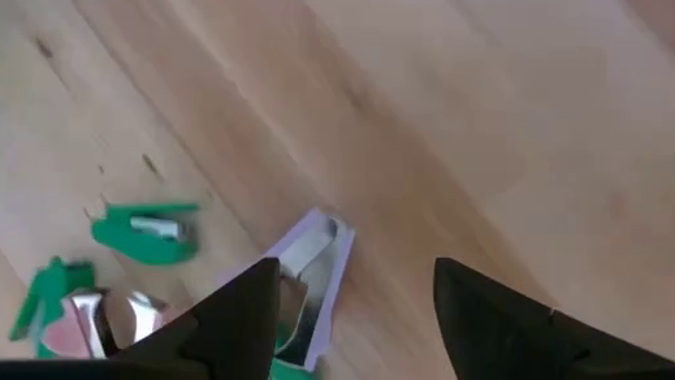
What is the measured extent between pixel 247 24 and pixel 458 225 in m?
0.119

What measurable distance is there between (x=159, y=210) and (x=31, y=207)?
0.070 meters

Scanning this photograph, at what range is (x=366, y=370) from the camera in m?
0.163

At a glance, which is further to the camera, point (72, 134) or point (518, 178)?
point (72, 134)

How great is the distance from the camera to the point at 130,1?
7.22 inches

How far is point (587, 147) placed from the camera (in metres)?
0.159

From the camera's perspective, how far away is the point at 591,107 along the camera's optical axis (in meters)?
0.160

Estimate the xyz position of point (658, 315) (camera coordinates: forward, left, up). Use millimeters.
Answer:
(153, -116, -45)

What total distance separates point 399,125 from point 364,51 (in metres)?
0.033

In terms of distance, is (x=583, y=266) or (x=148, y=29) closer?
(x=583, y=266)

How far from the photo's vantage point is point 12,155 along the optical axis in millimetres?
186

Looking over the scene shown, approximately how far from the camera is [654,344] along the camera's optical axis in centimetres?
15.3

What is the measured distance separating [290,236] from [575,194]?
0.351 ft

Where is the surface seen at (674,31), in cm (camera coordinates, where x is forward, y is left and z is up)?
(15.8, -12.2, 5.7)

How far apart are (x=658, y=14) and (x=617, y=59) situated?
0.021m

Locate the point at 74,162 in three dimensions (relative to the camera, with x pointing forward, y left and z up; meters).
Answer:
(0.182, 0.117, 0.012)

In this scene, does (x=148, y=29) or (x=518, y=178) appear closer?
(x=518, y=178)

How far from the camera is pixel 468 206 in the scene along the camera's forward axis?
163 mm

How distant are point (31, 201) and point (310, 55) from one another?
14.1 cm

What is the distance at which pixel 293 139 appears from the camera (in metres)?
0.172

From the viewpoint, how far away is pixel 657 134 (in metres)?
0.157
